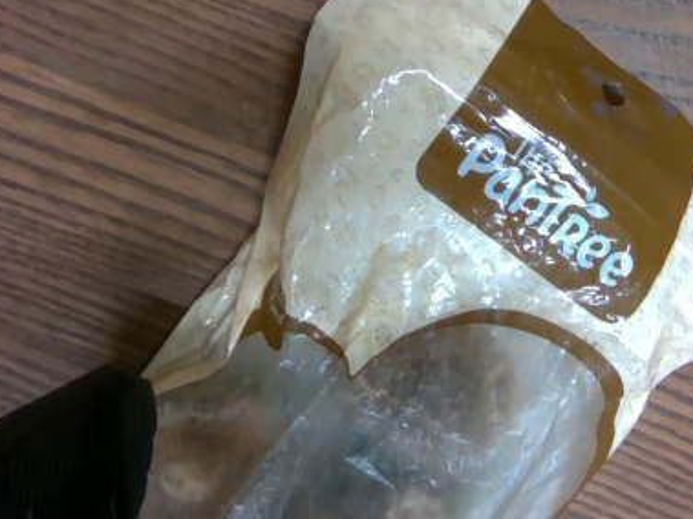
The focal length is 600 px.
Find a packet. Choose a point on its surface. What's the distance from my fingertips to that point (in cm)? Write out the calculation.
Where the fingertips would meet: pixel (422, 402), depth ≈ 9.5 cm
Packet: pixel (512, 247), depth ≈ 15.2 cm
Ahead = object depth − fingertip depth = 15.2 − 9.5 = 5.7 cm
Right of the fingertips ≈ 2.3 cm
Down from the fingertips ≈ -1.9 cm
Total distance = √(ahead² + right² + down²) = √(5.7² + 2.3² + (-1.9)²) = 6.4 cm
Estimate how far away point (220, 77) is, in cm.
17.2
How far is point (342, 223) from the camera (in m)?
0.146
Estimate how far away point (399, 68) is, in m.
0.146
